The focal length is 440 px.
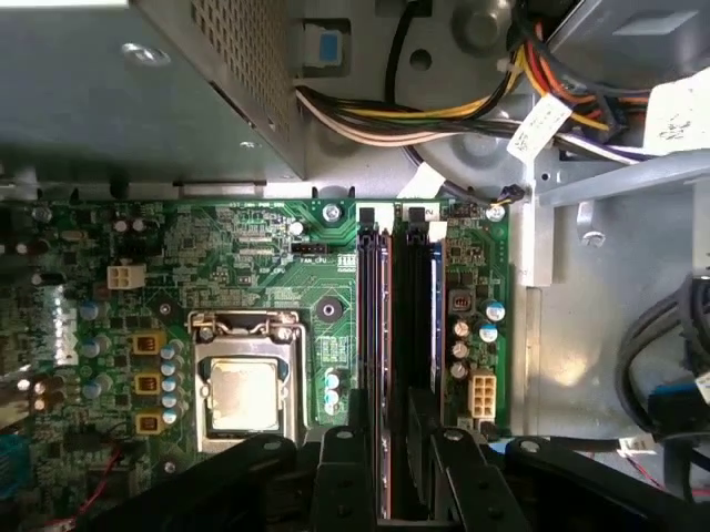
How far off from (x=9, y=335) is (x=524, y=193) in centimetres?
24.5

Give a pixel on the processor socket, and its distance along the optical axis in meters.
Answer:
[240,394], 0.197 meters

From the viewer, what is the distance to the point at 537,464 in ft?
0.310

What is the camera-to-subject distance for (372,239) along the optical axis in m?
0.172

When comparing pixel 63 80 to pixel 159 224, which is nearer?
pixel 63 80

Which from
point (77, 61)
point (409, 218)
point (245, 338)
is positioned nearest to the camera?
point (77, 61)

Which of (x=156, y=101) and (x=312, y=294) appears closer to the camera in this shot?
(x=156, y=101)

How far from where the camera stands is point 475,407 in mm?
188

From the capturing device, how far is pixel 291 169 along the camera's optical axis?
171mm

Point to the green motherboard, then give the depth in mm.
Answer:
[256,256], 198 mm

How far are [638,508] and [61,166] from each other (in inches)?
7.86

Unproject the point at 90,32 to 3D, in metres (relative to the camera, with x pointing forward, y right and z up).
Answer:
(0.060, -0.037, 0.033)

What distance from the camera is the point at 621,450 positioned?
0.182 m

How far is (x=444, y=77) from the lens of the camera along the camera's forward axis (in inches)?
7.91

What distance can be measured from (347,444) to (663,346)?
0.614ft

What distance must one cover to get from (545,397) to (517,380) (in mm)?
19

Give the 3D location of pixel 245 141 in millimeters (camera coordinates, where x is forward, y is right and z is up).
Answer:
(124, -31, 37)

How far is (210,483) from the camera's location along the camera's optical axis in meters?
0.084

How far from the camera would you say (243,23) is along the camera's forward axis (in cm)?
10.2
